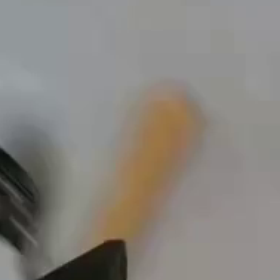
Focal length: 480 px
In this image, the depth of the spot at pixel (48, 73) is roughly 205 mm.
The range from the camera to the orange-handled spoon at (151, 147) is 194 mm.
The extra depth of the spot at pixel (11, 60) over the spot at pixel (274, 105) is 33 mm.
